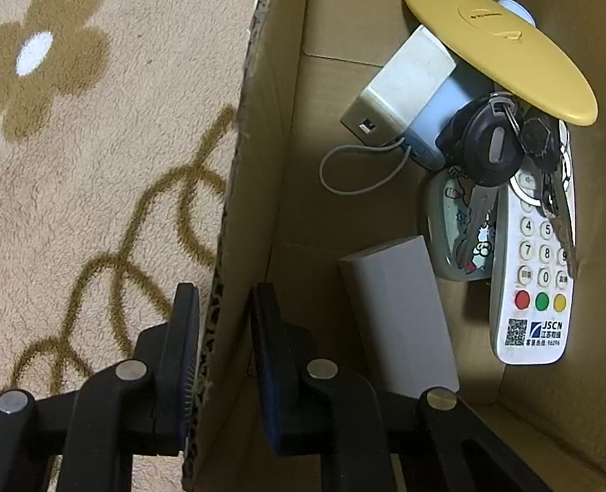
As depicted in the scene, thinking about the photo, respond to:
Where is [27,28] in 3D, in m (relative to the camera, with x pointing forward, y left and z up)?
(0.188, 0.185, 0.149)

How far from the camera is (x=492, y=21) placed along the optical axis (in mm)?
147

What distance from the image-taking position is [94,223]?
0.179 meters

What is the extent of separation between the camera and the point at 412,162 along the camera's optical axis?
0.601 feet

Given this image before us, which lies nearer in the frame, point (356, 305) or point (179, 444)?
point (179, 444)

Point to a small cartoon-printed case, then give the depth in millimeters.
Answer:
(445, 227), 163 millimeters

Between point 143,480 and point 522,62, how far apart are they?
0.886 feet

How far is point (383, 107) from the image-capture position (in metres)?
0.144

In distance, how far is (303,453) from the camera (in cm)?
7.0

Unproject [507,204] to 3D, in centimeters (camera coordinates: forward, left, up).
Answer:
(14.0, -8.3, 1.4)

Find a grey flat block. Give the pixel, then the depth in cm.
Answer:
[398,320], 13.1 cm

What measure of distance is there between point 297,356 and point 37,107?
0.687ft

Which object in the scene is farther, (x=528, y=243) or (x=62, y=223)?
(x=62, y=223)

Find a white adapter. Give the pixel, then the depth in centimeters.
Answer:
(401, 86), 14.4 centimeters

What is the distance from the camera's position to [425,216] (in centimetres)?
17.3

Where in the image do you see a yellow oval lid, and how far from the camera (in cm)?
[499,48], 13.9 cm

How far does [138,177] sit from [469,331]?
0.183 meters

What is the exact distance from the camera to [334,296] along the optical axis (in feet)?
0.588

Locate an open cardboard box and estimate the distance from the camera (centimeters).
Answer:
[268,48], 8.8 centimeters

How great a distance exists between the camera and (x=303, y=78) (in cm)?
18.5

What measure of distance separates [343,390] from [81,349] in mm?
157

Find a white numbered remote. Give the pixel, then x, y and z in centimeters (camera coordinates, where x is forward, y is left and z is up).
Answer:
(537, 276), at (13.8, -9.6, -1.5)

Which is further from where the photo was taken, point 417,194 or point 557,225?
point 417,194
